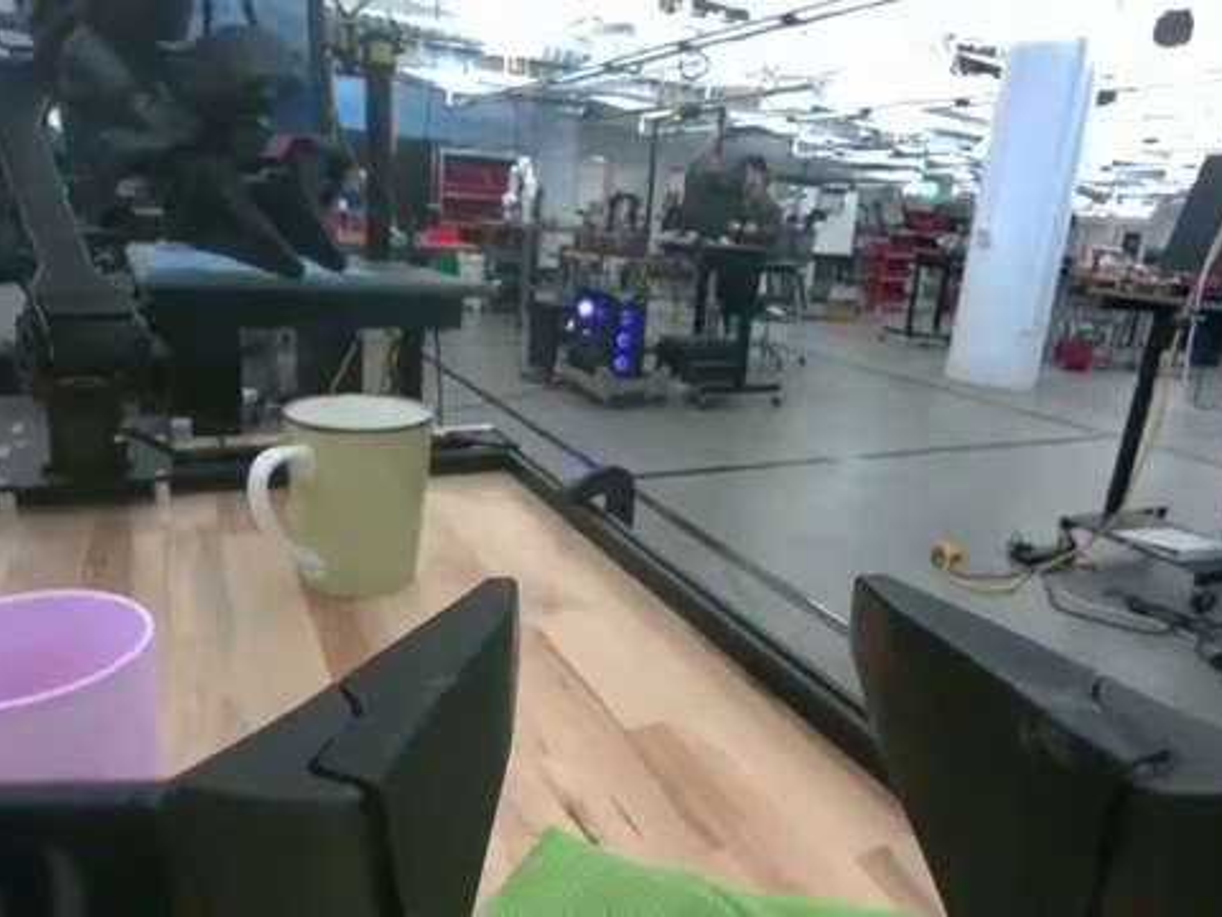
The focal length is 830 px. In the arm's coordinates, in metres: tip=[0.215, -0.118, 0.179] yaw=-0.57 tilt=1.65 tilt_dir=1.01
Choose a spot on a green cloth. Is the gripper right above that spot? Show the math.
Green cloth: at (571, 880)
Where the gripper would land: below the image
Gap right in the image: about -0.002 m
Gap up in the image: about 0.110 m
Image right, in the arm's axes = (cos(yaw), sin(yaw)) = (cos(-0.57), sin(-0.57)) = (0.842, -0.540)
Image up, in the arm's axes = (-sin(yaw), cos(yaw)) = (0.540, 0.842)
Move = gap right * image right + gap up * image up = -0.002 * (0.842, -0.540) + 0.110 * (0.540, 0.842) = (0.058, 0.094) m
Goal = tip + move = (0.215, -0.118) + (0.058, 0.094) = (0.273, -0.024) m
Distance to move = sqrt(0.058^2 + 0.094^2) = 0.110 m
Lined up (within 0.02 m)? 0.110 >= 0.02, so no
